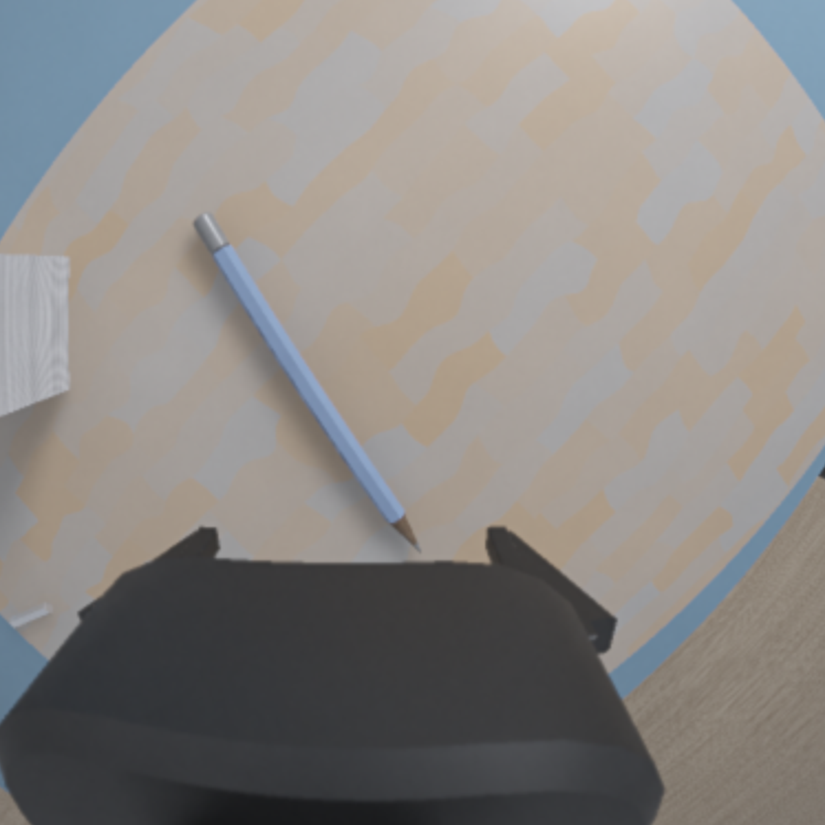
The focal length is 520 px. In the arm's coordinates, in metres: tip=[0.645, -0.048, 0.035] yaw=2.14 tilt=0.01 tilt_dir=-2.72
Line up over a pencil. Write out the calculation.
Pencil: at (301, 373)
Spot straight below the gripper: (357, 481)
Error right in the picture ≈ -0.016 m
Error up in the picture ≈ 0.041 m
Picture right, in the arm's axes = (cos(yaw), sin(yaw)) = (cos(2.14), sin(2.14)) = (-0.539, 0.842)
Picture up, in the arm's axes = (-sin(yaw), cos(yaw)) = (-0.842, -0.539)
Move = error right * picture right + error up * picture up = -0.016 * (-0.539, 0.842) + 0.041 * (-0.842, -0.539) = (-0.026, -0.036) m
Goal = tip + move = (0.645, -0.048) + (-0.026, -0.036) = (0.619, -0.084) m
Distance to move = sqrt((-0.026)^2 + (-0.036)^2) = 0.044 m
Lined up already (within 0.02 m)? 0.044 >= 0.02, so no
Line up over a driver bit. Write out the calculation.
Driver bit: at (31, 614)
Spot straight below the gripper: (357, 481)
Error right in the picture ≈ -0.159 m
Error up in the picture ≈ -0.076 m
Picture right, in the arm's axes = (cos(yaw), sin(yaw)) = (cos(2.14), sin(2.14)) = (-0.539, 0.842)
Picture up, in the arm's axes = (-sin(yaw), cos(yaw)) = (-0.842, -0.539)
Move = error right * picture right + error up * picture up = -0.159 * (-0.539, 0.842) + (-0.076) * (-0.842, -0.539) = (0.150, -0.093) m
Goal = tip + move = (0.645, -0.048) + (0.150, -0.093) = (0.795, -0.141) m
Distance to move = sqrt(0.150^2 + (-0.093)^2) = 0.176 m
Lined up already (within 0.02 m)? 0.176 >= 0.02, so no
